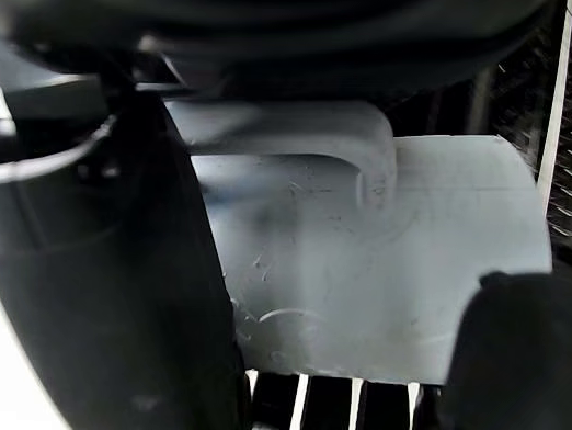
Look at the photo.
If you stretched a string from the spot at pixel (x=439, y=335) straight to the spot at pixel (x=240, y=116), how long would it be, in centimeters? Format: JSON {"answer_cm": 7.2}
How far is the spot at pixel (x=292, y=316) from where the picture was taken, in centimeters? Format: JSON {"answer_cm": 8.3}
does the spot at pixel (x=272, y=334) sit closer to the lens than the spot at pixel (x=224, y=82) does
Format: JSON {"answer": false}
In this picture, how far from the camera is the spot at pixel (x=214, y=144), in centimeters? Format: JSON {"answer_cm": 7.7}
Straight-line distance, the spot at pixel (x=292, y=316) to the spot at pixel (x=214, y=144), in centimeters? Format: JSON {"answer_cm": 4.6}
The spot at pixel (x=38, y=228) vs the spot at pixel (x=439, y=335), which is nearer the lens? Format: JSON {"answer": "spot at pixel (x=38, y=228)"}
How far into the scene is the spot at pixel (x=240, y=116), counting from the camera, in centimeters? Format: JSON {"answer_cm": 7.7}
